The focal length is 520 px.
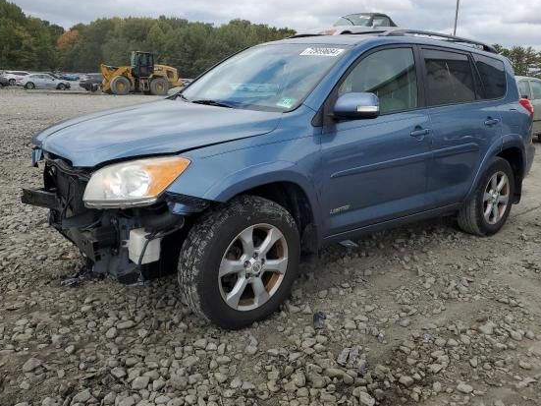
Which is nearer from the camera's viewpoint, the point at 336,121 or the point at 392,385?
the point at 392,385

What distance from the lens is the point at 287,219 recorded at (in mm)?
3226

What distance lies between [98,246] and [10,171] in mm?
5131

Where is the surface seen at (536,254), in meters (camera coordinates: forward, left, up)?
(4.62, -2.37, -0.45)

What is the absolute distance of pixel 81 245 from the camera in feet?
9.93

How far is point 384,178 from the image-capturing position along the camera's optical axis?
12.5 ft

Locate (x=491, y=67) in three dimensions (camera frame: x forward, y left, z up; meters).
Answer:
(4.98, -2.13, 1.30)

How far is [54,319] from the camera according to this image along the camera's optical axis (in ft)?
10.7

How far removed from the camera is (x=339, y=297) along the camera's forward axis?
12.1 ft

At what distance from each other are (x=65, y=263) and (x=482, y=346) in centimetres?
303

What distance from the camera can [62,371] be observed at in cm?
277

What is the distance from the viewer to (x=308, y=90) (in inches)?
138

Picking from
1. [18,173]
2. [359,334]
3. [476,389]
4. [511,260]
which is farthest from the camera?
[18,173]

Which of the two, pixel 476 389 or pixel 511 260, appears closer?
pixel 476 389

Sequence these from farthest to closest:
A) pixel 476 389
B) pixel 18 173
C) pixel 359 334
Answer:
pixel 18 173 > pixel 359 334 > pixel 476 389

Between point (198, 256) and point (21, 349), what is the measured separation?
3.68ft

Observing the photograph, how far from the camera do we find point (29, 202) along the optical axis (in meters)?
3.50

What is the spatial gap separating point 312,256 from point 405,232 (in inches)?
65.6

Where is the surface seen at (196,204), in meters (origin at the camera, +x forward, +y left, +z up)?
(2.83, 0.40, -0.01)

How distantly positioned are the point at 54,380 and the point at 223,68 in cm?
283

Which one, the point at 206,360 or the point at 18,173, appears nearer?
the point at 206,360

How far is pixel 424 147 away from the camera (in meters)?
4.05

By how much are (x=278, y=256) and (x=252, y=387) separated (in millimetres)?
874
